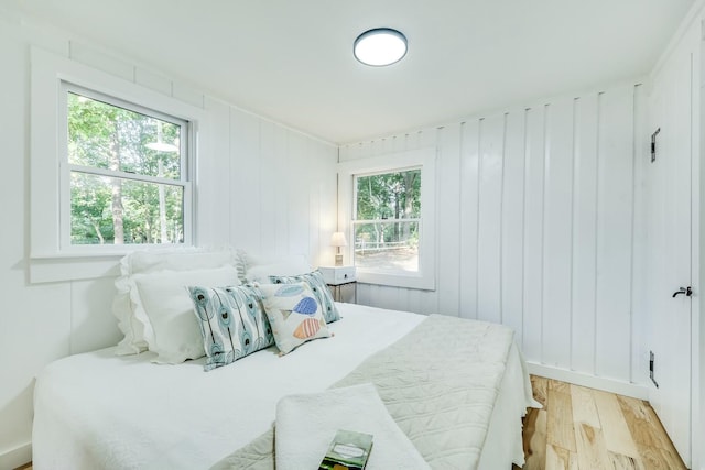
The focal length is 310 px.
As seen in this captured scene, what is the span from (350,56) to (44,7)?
161cm

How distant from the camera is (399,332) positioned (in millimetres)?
2064

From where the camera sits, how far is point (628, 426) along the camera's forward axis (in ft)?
6.38

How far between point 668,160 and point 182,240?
10.9 ft

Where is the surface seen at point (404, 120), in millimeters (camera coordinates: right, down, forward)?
(518, -1134, 3064)

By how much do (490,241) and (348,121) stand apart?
1792 mm

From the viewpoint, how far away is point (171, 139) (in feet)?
7.80

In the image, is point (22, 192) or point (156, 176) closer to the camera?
point (22, 192)

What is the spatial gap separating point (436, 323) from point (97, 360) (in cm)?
201

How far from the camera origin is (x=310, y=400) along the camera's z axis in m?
1.07

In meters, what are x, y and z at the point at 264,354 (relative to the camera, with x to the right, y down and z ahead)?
(-0.48, 0.66, 1.71)

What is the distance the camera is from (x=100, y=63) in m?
1.92

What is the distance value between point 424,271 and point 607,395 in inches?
66.0

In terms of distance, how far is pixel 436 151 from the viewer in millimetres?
3135

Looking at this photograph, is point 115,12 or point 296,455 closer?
point 296,455

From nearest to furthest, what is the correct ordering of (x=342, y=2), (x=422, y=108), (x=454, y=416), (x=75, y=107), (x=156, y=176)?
(x=454, y=416) → (x=342, y=2) → (x=75, y=107) → (x=156, y=176) → (x=422, y=108)

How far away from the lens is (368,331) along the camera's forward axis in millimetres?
2086

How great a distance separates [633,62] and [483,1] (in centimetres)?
134

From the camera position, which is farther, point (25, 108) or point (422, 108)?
point (422, 108)

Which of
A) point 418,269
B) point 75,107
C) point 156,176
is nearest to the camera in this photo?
point 75,107

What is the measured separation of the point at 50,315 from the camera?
1743 millimetres

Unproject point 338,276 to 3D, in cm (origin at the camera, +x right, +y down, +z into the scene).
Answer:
(-15, 45, 334)

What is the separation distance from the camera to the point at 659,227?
2.02 m
